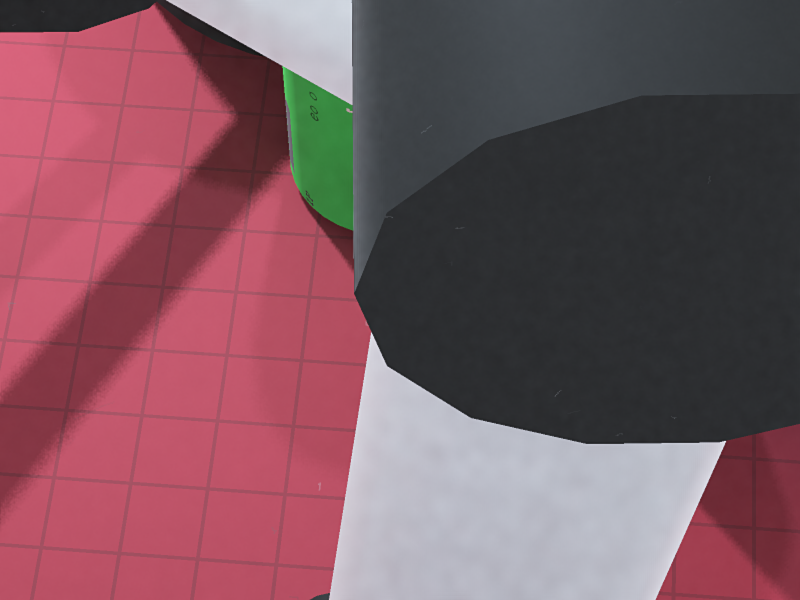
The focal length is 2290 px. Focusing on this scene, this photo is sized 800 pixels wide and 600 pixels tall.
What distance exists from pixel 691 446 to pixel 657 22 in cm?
12.8

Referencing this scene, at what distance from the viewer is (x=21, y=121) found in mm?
950

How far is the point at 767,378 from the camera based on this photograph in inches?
13.04

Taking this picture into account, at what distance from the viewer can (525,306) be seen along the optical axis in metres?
0.313

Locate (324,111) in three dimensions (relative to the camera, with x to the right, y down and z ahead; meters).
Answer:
(-0.028, -0.070, 0.854)

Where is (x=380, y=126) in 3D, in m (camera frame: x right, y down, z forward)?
(-0.003, -0.023, 0.304)

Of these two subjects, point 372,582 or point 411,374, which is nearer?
point 411,374

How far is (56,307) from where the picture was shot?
90.2 cm

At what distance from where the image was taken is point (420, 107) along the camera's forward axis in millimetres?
295

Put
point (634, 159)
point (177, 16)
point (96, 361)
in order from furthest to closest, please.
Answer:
1. point (177, 16)
2. point (96, 361)
3. point (634, 159)

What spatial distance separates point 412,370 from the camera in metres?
0.328

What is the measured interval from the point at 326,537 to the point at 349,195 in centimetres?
13.7

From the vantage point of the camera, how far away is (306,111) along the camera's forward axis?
2.836 ft

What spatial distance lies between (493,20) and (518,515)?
0.440 ft

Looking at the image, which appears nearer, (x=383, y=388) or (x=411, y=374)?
(x=411, y=374)

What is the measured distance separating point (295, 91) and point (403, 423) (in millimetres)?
471

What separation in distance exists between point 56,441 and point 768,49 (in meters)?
0.625

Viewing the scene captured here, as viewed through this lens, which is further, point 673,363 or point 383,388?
point 383,388

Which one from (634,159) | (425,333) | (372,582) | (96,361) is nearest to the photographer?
(634,159)

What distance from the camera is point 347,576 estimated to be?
1.574ft

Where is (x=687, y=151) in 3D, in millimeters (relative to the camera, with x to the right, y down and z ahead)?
(36, -18, 283)

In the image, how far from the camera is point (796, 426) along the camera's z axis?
34.33 inches

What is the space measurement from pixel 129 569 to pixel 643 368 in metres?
0.538
